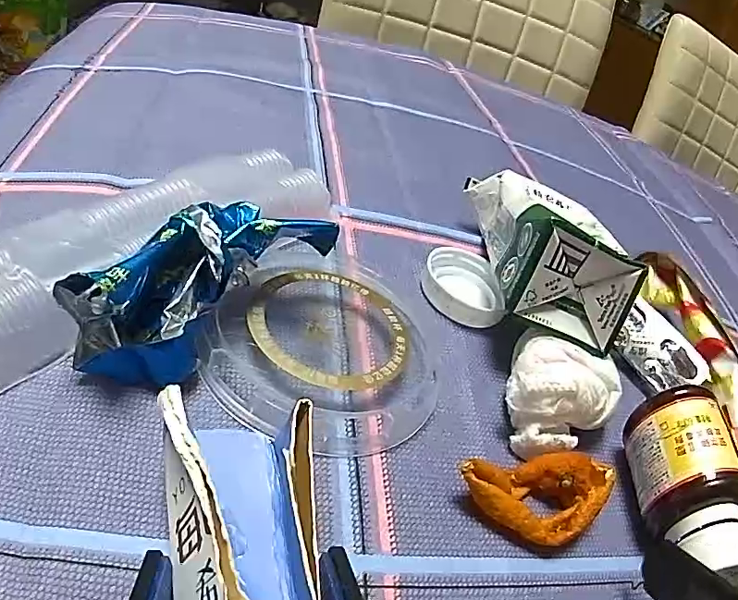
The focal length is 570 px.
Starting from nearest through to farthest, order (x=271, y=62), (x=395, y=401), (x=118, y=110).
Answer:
(x=395, y=401) < (x=118, y=110) < (x=271, y=62)

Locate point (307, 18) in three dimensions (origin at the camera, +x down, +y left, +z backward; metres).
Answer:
(-1.985, 0.320, -3.632)

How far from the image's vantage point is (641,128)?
79.6cm

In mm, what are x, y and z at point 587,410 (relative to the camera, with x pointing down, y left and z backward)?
(35, -79, -189)

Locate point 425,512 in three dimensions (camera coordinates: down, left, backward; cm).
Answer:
(6.1, -1.8, -15.9)

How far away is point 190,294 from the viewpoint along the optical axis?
0.162 m

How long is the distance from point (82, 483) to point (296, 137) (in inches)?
9.42

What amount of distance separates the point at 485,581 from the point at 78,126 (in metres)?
0.289

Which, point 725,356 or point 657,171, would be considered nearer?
point 725,356

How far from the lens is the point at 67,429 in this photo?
14.1 centimetres

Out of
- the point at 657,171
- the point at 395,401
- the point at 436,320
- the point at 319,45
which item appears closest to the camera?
the point at 395,401

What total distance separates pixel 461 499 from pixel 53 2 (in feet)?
8.797

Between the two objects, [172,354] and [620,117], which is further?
[620,117]

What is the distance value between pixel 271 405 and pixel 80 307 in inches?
2.56

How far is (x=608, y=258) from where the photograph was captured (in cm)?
19.2

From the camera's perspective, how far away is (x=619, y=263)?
0.632ft

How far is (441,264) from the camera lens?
0.246m

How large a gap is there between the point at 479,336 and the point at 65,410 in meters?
0.158

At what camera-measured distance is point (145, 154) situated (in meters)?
0.263

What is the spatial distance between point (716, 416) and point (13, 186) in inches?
11.87

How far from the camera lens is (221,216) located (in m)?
0.173

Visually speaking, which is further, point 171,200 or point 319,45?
point 319,45

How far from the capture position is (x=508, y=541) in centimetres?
16.1
